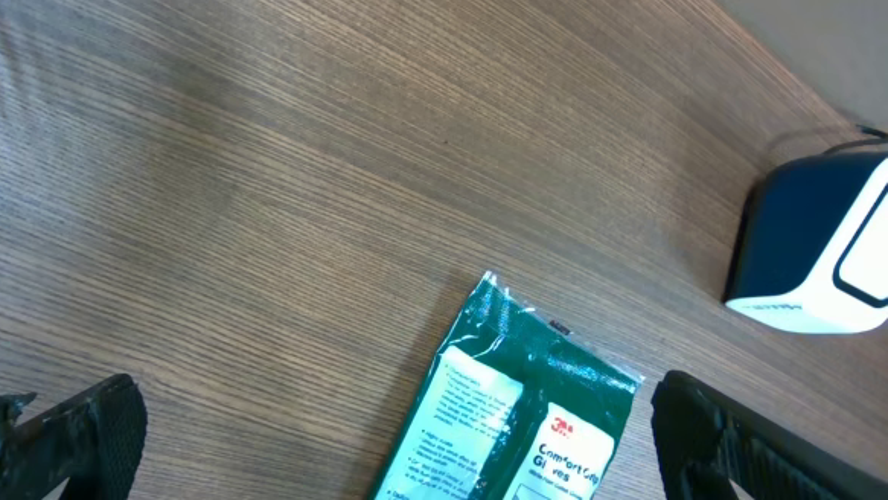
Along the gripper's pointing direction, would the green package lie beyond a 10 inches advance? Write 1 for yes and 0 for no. 0
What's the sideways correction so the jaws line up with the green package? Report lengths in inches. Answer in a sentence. It's 2.6 inches to the right.
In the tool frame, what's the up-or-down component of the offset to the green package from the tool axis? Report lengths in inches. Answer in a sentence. It's 5.7 inches down.
